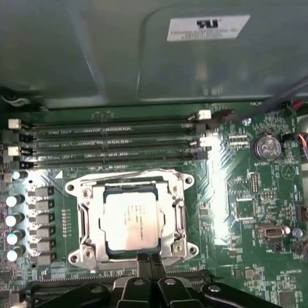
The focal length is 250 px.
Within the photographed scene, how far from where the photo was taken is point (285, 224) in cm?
21.2

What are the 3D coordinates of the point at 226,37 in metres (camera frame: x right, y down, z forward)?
(0.031, -0.050, 0.112)

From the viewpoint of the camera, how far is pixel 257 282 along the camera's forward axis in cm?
20.7

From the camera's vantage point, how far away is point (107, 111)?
0.671ft

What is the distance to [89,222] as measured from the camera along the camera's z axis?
19.2cm

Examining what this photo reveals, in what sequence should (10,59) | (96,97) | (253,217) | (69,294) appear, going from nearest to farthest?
(69,294) → (10,59) → (96,97) → (253,217)

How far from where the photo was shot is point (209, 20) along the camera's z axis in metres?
0.10

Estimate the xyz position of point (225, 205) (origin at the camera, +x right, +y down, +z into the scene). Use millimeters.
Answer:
(58, 42, 208)

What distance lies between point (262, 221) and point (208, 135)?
8.4 cm

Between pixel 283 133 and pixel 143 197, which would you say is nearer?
pixel 143 197

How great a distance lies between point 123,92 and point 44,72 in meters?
0.06

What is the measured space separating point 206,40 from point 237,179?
129 mm

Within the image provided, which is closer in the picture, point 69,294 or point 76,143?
point 69,294

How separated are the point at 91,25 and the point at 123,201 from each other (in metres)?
0.13

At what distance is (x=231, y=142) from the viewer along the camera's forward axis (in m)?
0.21

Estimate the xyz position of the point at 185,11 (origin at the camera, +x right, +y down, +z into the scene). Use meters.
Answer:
(0.011, -0.051, 0.092)

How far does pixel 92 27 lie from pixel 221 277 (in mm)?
197

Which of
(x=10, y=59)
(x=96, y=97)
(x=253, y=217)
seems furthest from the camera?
(x=253, y=217)

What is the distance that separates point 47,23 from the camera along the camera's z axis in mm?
94

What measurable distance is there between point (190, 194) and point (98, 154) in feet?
0.26

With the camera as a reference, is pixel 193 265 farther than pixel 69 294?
Yes

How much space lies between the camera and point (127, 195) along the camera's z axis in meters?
0.19

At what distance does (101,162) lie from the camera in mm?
199
